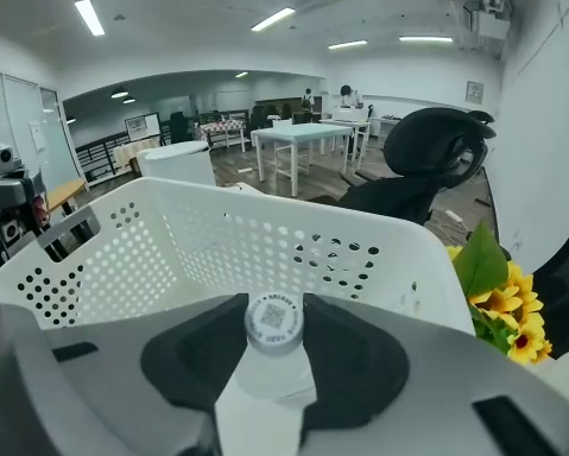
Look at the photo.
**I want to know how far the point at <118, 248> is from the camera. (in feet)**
Roughly 0.7 feet from the viewpoint.

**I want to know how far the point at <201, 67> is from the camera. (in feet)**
Roughly 10.2 feet from the viewpoint.

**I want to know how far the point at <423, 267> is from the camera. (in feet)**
Roughly 0.4 feet from the viewpoint.

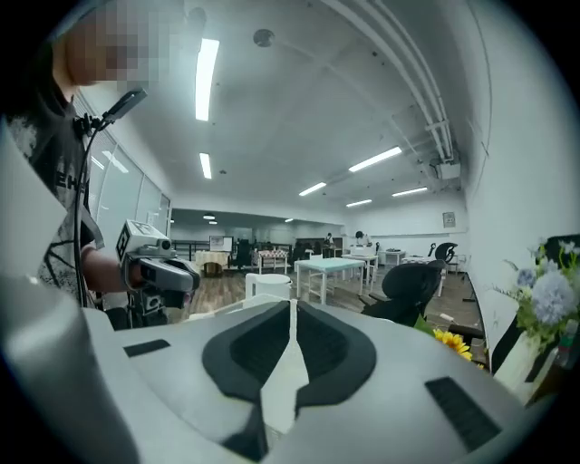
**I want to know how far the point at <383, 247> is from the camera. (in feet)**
Roughly 17.9 feet from the viewpoint.

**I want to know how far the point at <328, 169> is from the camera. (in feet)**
Roughly 14.4 feet from the viewpoint.

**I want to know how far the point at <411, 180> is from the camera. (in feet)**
Roughly 12.8 feet from the viewpoint.

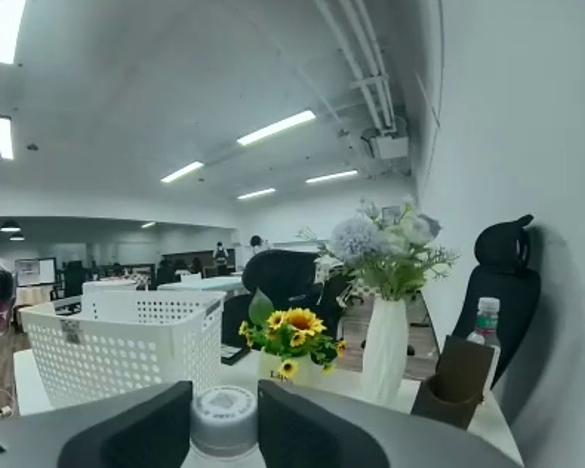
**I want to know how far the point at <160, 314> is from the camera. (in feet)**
Roughly 1.5 feet from the viewpoint.

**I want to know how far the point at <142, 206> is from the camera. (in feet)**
Roughly 15.3 feet from the viewpoint.

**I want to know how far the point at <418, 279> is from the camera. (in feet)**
Roughly 1.1 feet from the viewpoint.

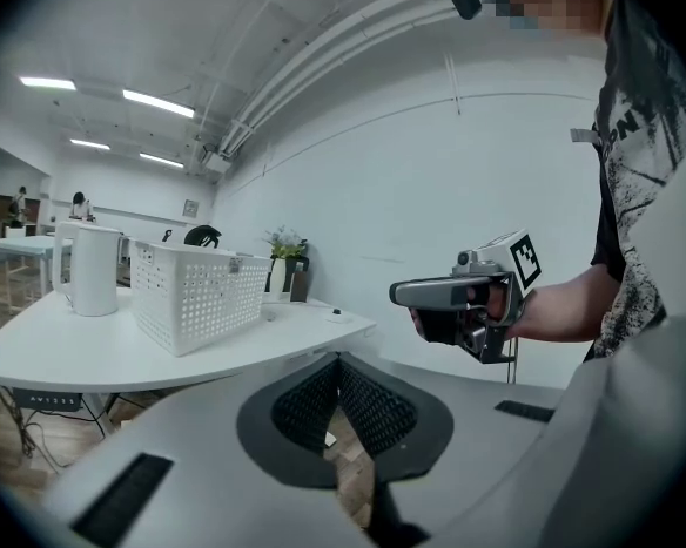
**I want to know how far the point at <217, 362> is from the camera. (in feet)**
Roughly 1.0 feet from the viewpoint.

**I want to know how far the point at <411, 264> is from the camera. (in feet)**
Roughly 3.1 feet from the viewpoint.

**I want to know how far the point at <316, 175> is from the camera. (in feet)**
Roughly 5.0 feet from the viewpoint.

